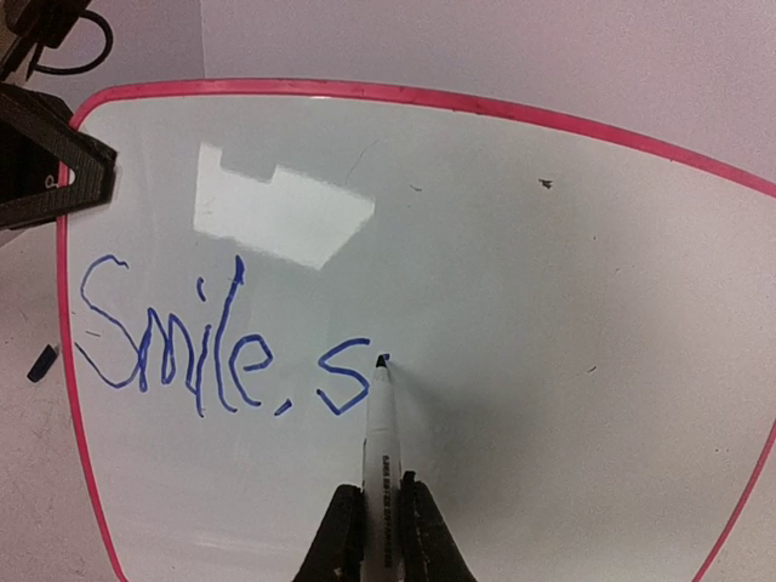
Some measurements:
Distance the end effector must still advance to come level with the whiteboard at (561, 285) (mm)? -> 58 mm
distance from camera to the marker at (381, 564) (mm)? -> 69 mm
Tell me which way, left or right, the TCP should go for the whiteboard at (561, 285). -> right
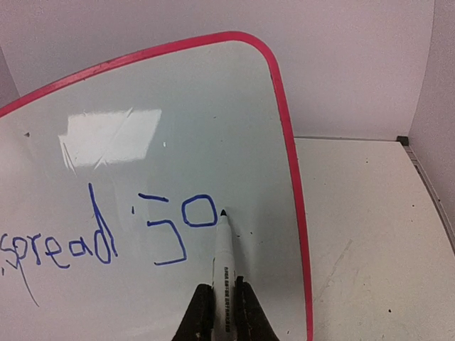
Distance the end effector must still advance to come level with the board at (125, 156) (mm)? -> 61 mm
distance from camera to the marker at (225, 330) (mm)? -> 70 mm
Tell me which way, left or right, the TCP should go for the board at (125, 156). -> left
